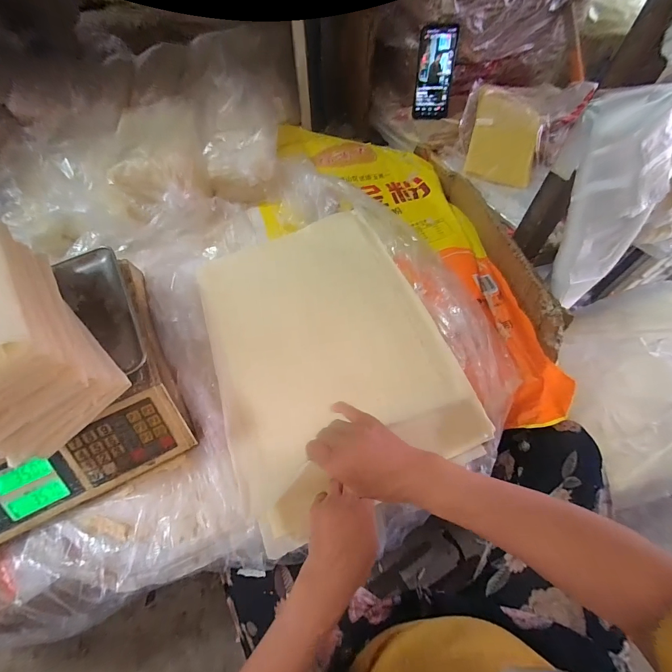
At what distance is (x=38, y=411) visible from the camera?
32.8cm

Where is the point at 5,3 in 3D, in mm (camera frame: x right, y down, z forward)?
(-741, -746, 732)

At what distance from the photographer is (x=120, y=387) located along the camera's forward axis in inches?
14.80

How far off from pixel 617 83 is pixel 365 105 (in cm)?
66.4

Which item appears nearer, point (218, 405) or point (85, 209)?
point (218, 405)

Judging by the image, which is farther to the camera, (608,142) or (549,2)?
(549,2)

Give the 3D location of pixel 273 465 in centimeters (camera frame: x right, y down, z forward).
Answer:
(-8.2, 17.2, 43.2)

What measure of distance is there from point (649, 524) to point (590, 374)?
0.543 metres

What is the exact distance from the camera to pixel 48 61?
2.651 feet

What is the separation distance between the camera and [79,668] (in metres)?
0.694

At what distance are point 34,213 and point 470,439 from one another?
2.616ft

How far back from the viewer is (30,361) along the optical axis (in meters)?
0.293

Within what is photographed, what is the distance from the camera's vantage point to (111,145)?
0.624m

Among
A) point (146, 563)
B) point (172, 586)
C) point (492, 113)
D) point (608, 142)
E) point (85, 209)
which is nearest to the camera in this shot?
point (608, 142)

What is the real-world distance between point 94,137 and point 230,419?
63.3 cm

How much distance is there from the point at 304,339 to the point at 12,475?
40.8 cm

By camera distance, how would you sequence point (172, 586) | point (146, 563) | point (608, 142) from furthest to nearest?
1. point (172, 586)
2. point (146, 563)
3. point (608, 142)

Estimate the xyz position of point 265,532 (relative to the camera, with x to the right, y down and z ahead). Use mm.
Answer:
(-87, 241, 401)

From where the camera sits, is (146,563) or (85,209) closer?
(146,563)

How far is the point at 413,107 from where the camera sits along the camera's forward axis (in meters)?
0.732

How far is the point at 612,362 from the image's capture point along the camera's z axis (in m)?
0.545

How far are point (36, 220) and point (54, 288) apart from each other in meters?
0.272

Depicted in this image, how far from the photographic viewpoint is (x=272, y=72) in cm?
76.4
